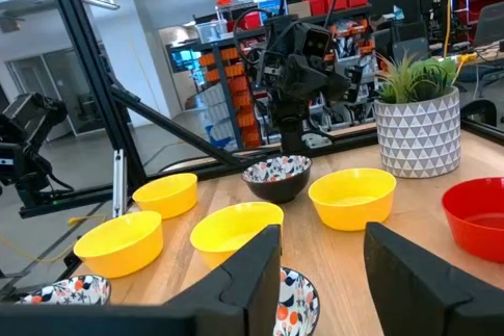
[request] To center the gripper on the potted plant seen at (418, 121), go left or right?
[reply] right
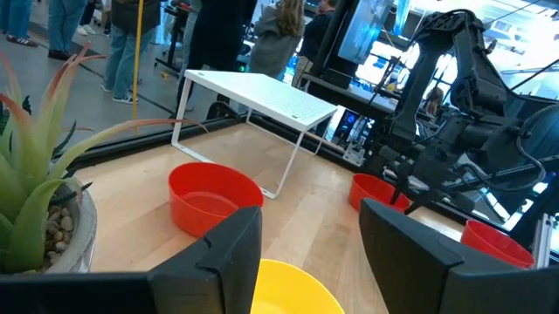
[request] To center the gripper on the green plant seen at (31, 177), go left or right?
[reply] left
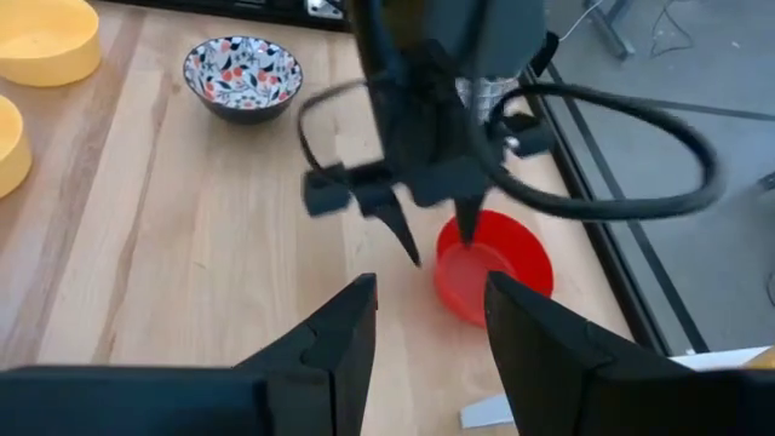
[request] To center the gripper on the patterned bowl seen at (244, 74), go left or right?
[reply] left
